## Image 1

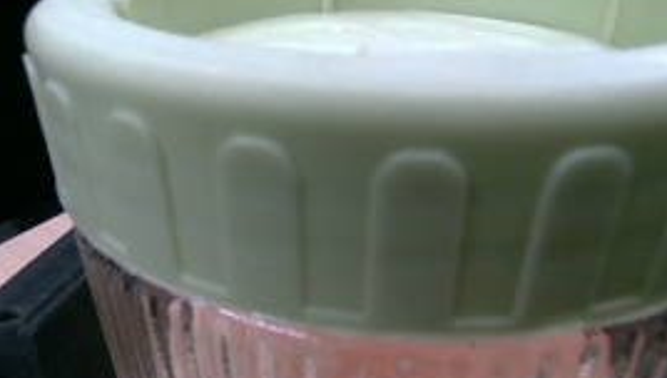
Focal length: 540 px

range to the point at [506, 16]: 10.7 centimeters
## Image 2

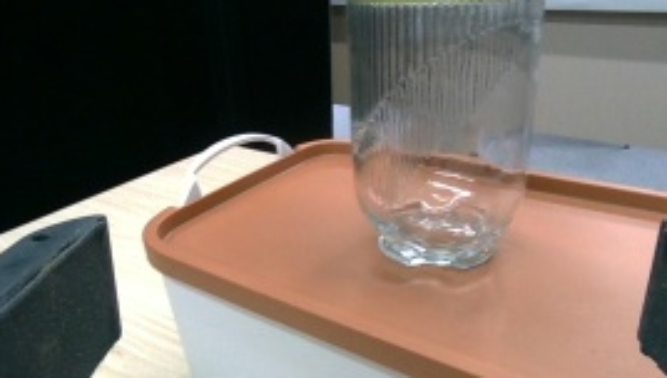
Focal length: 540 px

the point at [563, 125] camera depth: 153.3 centimeters
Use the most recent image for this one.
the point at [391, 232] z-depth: 24.2 centimeters
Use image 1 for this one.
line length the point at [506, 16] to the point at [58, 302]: 9.3 centimeters
